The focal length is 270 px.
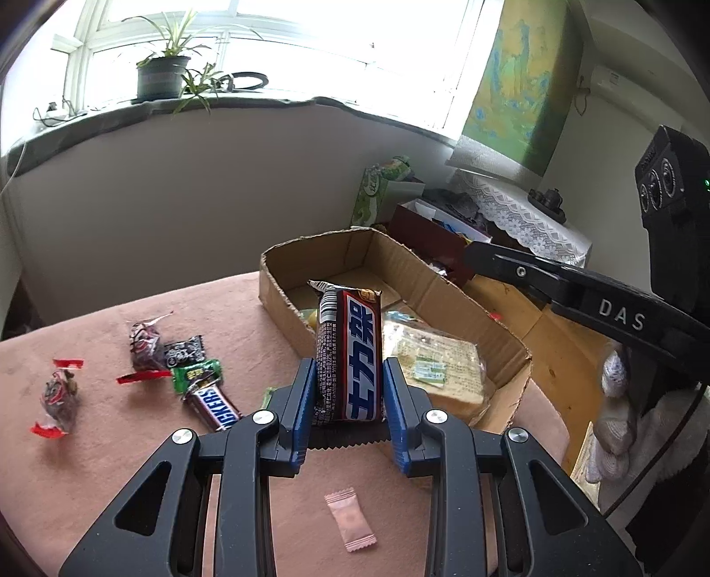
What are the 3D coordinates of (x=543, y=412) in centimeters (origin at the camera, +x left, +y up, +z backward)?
(-23.6, -14.3, -24.9)

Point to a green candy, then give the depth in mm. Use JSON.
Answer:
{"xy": [195, 373], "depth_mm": 203}

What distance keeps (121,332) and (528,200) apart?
4.992 ft

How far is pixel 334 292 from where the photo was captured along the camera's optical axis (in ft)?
0.395

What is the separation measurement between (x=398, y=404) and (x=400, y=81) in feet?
6.626

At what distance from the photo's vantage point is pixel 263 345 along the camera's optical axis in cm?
25.2

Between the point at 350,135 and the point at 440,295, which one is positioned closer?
the point at 440,295

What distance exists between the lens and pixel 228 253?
757 millimetres

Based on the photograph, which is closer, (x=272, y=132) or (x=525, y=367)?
(x=525, y=367)

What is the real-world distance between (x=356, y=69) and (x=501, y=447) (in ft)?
5.947

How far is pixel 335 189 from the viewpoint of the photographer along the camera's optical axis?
841mm

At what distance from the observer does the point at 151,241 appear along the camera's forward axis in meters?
0.568

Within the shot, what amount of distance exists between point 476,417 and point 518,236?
103.0 cm

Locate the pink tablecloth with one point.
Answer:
(88,444)

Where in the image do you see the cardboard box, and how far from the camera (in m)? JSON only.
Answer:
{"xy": [448, 302], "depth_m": 0.299}

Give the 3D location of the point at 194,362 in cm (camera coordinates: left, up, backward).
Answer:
(13.9, -6.0, -21.1)

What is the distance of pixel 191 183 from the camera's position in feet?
1.796

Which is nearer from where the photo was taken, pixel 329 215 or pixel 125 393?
pixel 125 393

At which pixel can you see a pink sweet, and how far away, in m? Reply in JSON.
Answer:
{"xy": [351, 523], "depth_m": 0.146}

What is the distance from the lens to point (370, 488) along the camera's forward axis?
17.2 centimetres

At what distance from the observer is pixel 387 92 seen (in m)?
1.436
